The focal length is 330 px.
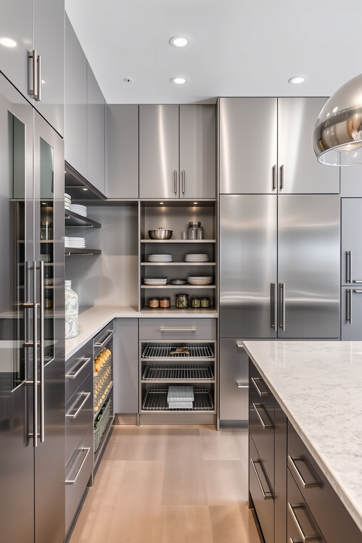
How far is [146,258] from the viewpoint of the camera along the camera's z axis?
3.27m

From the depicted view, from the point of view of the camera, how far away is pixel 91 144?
237 centimetres

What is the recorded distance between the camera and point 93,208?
10.8ft

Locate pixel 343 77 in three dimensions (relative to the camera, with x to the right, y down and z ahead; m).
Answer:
(1.22, -1.45, 2.47)

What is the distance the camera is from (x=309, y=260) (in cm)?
278

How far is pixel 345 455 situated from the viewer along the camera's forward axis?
0.75 m

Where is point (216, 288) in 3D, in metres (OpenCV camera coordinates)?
(0.31, 0.14, 2.84)

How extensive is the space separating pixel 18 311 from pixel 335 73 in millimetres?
2645

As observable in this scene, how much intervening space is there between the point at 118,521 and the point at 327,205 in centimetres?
266

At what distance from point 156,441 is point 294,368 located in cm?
166

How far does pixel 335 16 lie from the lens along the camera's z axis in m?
1.82

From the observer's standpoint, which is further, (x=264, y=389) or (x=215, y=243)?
(x=215, y=243)

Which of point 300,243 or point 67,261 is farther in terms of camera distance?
point 67,261

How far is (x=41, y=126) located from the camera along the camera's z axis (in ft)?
4.16

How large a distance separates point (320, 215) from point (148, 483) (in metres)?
2.37

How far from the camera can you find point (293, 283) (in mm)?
2773

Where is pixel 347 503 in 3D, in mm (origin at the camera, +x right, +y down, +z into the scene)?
(311, 432, 616)

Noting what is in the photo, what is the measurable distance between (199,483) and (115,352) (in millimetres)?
1191

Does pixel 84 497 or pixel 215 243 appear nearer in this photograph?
pixel 84 497

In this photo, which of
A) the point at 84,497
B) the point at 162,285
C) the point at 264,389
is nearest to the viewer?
the point at 264,389

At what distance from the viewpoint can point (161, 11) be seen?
1.78 metres

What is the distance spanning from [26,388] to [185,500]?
1.35 m

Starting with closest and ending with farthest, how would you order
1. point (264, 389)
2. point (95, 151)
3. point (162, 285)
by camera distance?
1. point (264, 389)
2. point (95, 151)
3. point (162, 285)
